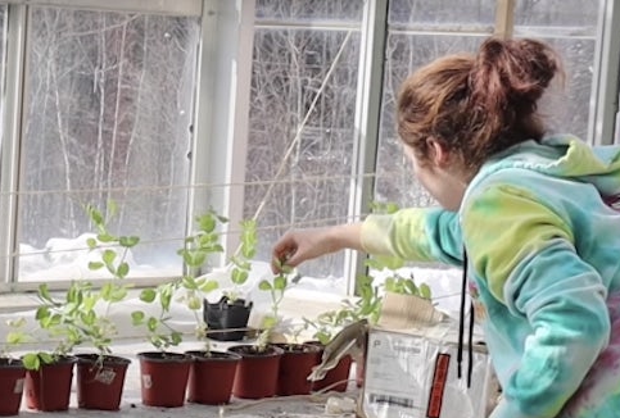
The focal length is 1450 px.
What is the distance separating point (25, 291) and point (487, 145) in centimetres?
443

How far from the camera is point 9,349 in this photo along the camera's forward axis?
4625 mm

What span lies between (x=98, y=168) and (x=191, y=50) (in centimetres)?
76

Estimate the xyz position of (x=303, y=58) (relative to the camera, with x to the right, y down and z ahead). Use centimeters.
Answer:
(-3, -66, 640)

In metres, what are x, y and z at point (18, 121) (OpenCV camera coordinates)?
(-1.20, -0.36, 5.99)

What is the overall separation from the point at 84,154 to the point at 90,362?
236 cm

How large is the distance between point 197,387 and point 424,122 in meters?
2.51

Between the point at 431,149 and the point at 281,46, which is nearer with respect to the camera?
the point at 431,149

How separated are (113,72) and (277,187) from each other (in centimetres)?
89

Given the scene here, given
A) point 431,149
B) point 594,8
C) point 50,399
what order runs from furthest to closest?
point 594,8 → point 50,399 → point 431,149

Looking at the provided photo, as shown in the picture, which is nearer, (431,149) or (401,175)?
(431,149)

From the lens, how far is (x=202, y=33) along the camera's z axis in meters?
6.66

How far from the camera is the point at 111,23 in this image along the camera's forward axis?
20.7 ft

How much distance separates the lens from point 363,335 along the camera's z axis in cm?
389

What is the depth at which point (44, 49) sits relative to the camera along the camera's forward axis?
19.9 feet

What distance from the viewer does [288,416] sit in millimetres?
4199

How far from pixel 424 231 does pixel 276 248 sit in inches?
11.3

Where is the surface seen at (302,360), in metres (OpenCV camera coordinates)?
(-0.02, 0.47, 4.45)

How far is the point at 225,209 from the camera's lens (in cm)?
661

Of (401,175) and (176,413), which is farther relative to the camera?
(401,175)

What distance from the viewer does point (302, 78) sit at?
643cm

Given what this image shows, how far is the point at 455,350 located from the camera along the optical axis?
3748 mm

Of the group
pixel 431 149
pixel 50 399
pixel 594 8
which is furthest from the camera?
pixel 594 8
